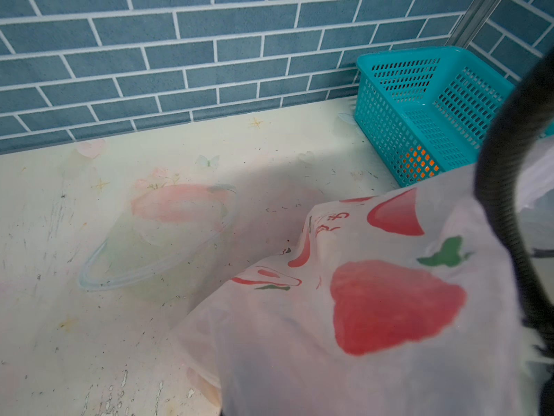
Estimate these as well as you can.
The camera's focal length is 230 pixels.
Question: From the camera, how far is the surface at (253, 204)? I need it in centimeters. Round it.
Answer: 41cm.

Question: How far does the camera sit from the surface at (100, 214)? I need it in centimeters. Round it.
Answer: 35cm.

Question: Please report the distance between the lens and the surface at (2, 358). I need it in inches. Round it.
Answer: 9in.

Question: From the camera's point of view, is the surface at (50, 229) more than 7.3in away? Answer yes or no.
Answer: Yes.

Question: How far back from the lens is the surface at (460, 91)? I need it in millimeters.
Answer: 570mm.

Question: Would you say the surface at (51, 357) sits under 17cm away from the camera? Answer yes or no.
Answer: No.

